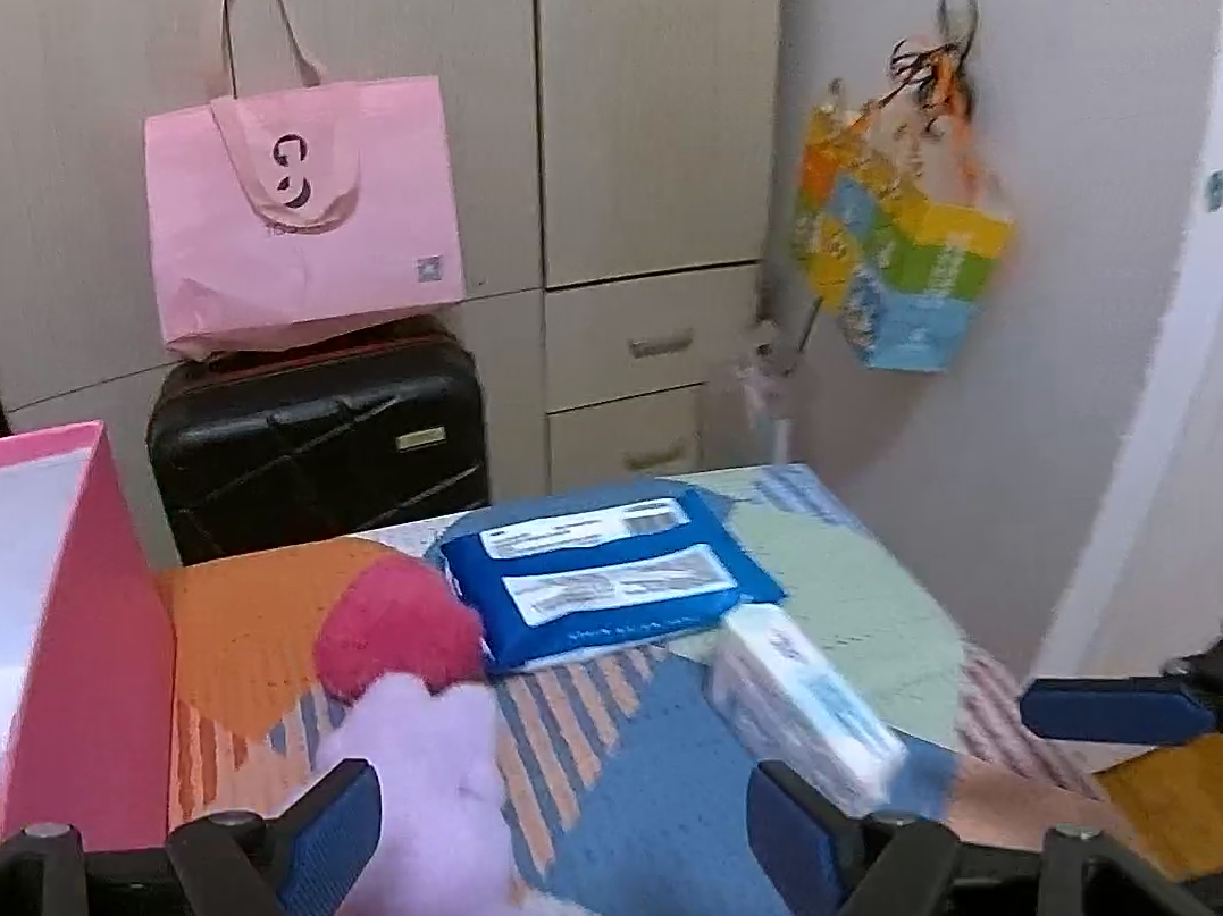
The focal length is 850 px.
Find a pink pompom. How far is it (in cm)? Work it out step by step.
Position in the image: (399, 618)
Edges: (318, 635), (475, 615)
Apparent span = sqrt((475 - 318)**2 + (635 - 615)**2) = 158 px
Physical span ~ 6.0 cm
Depth = focal length * physical span / apparent span = 850 * 6.0 / 158 = 32.3 cm
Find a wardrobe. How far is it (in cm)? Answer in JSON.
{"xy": [594, 23], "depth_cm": 86.3}
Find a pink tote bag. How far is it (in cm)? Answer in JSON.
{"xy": [304, 218], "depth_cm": 77.5}
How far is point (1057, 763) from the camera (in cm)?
28.9
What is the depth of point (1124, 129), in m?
0.532
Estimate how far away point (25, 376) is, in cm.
84.7
